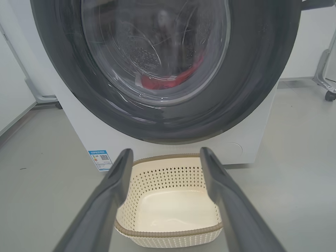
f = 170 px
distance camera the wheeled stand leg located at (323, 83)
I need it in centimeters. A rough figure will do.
about 99 cm
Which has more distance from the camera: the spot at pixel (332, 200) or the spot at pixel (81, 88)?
the spot at pixel (332, 200)
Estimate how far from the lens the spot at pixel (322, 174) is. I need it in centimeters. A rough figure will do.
about 57 cm
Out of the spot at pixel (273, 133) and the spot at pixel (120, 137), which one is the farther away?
the spot at pixel (273, 133)
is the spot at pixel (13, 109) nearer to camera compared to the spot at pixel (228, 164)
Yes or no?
no
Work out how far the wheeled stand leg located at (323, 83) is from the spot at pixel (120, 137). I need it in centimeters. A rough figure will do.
about 118 cm
